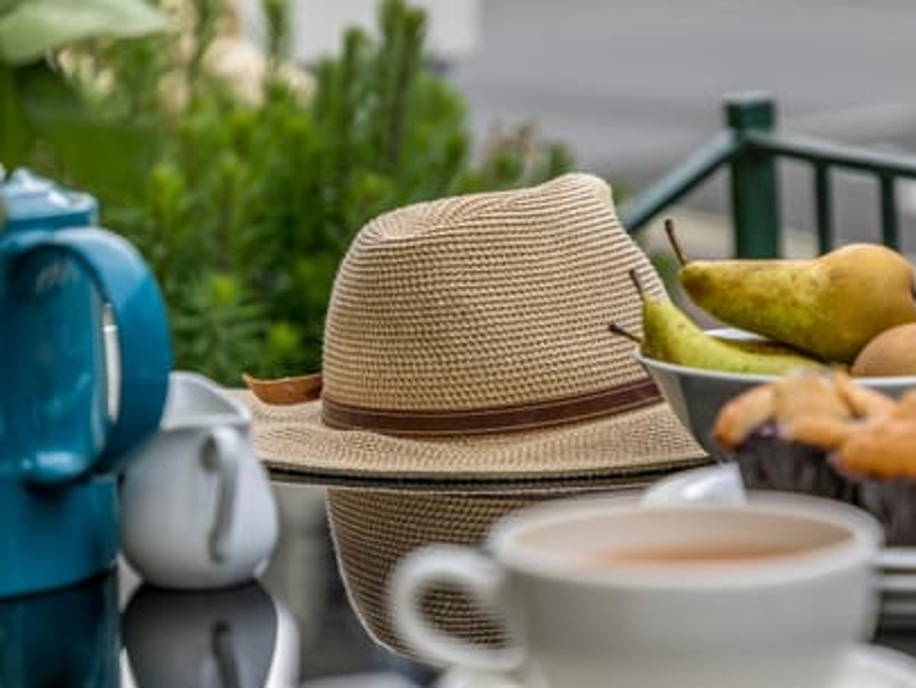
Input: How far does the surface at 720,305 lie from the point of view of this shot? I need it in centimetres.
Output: Its depth is about 177.3 centimetres.
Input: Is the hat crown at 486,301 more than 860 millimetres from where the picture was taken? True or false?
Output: True
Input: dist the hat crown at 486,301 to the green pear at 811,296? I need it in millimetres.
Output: About 254 millimetres.
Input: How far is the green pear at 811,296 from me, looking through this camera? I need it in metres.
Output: Roughly 1.724 metres.
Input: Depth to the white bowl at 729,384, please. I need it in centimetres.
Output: The depth is 166.8 centimetres.
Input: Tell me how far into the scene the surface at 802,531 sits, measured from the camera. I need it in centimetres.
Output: I'd say 138.2 centimetres.
